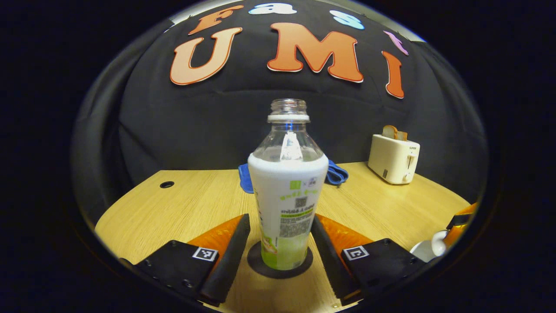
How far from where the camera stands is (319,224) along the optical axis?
115 mm

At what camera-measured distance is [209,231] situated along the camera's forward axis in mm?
99

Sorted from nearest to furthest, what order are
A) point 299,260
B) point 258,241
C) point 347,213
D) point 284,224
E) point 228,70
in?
1. point 284,224
2. point 299,260
3. point 258,241
4. point 347,213
5. point 228,70

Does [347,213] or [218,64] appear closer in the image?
[347,213]

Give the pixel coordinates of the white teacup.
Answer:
(420, 252)

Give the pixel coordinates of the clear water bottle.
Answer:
[286, 195]

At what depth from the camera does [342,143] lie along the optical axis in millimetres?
482

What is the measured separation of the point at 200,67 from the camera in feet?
0.98

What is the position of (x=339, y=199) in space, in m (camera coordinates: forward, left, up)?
(0.285, -0.142, -0.104)

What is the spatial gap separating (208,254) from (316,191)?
0.09 meters

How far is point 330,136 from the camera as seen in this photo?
46.3 centimetres

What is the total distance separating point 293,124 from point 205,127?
406 mm

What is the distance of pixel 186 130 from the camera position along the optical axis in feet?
1.28

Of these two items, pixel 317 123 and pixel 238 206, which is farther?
pixel 317 123

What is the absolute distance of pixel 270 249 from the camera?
111mm

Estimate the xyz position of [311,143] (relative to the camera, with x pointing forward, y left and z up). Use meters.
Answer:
(0.089, -0.022, 0.012)

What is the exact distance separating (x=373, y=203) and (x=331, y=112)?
0.34m

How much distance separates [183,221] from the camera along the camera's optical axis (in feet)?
0.65

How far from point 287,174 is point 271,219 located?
0.04m

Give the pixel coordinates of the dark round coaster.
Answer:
(257, 266)
